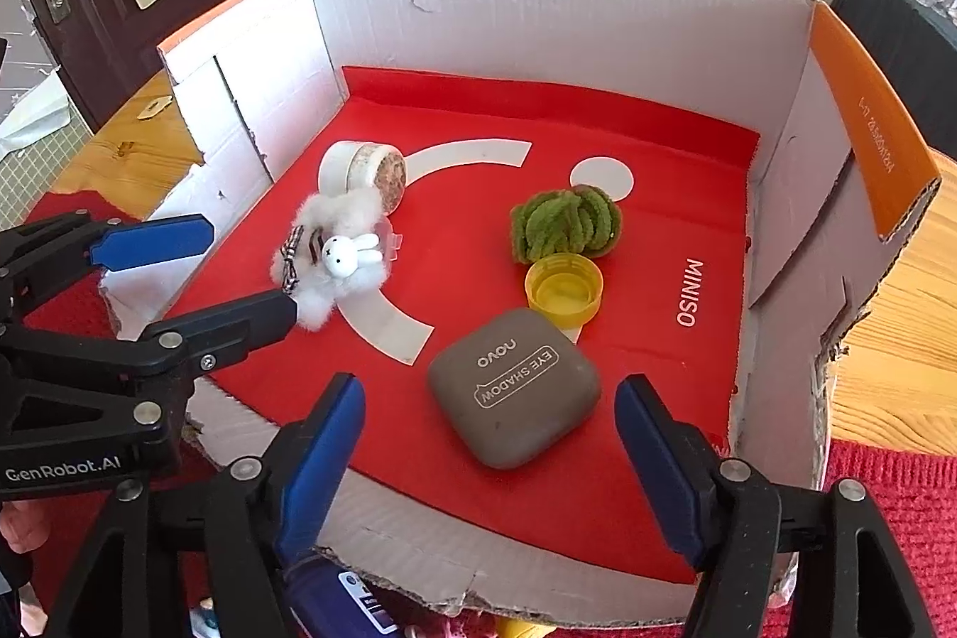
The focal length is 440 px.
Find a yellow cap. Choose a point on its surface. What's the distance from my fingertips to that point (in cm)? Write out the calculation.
Where the fingertips would meet: at (490, 388), depth: about 12.9 cm
Yellow cap: at (563, 291), depth: about 17.2 cm
Forward = object depth - fingertip depth = 17.2 - 12.9 = 4.3 cm
Right of the fingertips: about 2.9 cm
Down from the fingertips: about -2.7 cm
Total distance = sqrt(forward^2 + right^2 + down^2) = sqrt(4.3^2 + 2.9^2 + (-2.7)^2) = 5.8 cm
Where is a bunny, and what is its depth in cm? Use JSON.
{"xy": [338, 254], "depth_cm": 15.7}
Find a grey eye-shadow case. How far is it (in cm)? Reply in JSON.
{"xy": [512, 386], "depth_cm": 13.5}
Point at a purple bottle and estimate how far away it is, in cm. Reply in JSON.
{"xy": [347, 623], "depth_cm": 9.3}
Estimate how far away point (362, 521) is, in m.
0.10
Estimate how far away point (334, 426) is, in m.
0.09
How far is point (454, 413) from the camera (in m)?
0.14
